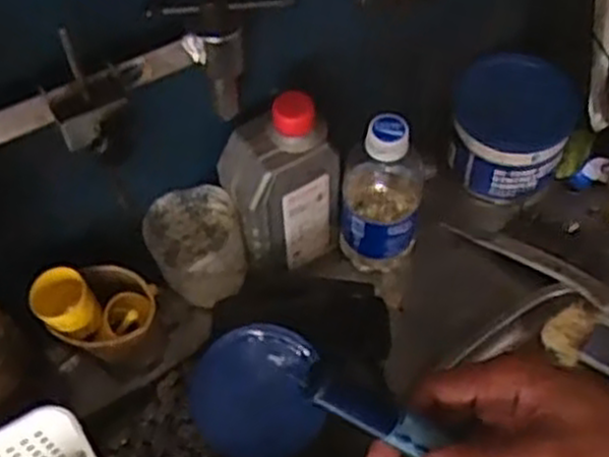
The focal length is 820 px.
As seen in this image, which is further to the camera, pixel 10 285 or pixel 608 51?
pixel 608 51

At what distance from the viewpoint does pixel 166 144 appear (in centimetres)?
57.2

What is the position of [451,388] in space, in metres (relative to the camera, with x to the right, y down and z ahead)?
(0.074, 0.080, 0.408)

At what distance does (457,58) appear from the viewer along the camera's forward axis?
0.662m

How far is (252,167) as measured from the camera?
1.912 ft

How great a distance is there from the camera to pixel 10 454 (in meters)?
0.550

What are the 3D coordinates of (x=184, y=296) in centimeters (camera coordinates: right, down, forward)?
(-9.9, 5.6, 67.9)

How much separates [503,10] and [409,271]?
0.738 ft

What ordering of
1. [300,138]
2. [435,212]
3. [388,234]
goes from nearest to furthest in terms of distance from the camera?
1. [300,138]
2. [388,234]
3. [435,212]

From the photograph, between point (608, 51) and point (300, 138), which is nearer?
point (300, 138)

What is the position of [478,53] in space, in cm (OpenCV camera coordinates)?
(14.3, -14.4, 67.2)

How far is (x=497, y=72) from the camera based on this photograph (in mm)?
697

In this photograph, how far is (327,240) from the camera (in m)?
0.675

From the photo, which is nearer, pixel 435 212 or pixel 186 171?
pixel 186 171

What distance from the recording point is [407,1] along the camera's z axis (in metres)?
0.566

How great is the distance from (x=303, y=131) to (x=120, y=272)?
0.557 ft

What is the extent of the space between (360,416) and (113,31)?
10.78 inches

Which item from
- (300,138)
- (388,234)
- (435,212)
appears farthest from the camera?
(435,212)

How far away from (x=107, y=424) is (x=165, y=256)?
0.448 feet

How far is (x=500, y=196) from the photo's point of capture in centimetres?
72.0

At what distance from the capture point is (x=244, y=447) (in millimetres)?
605

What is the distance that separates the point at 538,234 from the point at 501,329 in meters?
0.089
